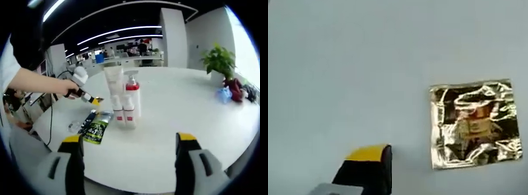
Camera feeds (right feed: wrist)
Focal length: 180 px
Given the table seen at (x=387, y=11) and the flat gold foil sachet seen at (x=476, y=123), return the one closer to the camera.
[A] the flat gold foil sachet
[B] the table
[A] the flat gold foil sachet
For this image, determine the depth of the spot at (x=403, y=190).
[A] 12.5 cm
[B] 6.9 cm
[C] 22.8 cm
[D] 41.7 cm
[A] 12.5 cm
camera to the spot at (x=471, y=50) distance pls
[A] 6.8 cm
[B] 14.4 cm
[B] 14.4 cm
